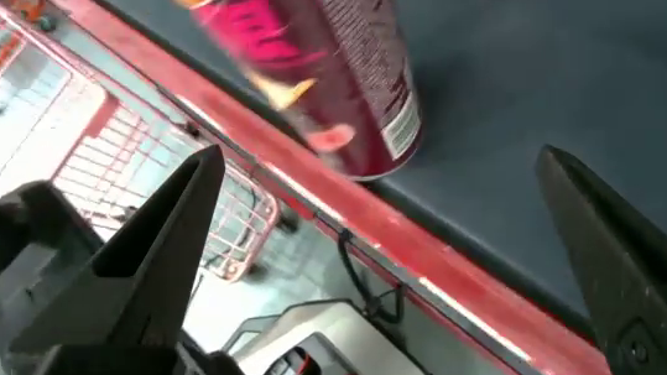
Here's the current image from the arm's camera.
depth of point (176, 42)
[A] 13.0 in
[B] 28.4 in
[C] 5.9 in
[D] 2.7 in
A
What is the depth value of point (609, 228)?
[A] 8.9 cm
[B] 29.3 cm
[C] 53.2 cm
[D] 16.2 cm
A
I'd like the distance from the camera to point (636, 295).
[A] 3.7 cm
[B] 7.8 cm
B
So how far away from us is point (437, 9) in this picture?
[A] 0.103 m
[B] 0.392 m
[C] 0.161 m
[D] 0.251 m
D
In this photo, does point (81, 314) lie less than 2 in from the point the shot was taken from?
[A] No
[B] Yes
A
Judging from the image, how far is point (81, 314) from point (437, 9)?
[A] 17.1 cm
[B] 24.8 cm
B
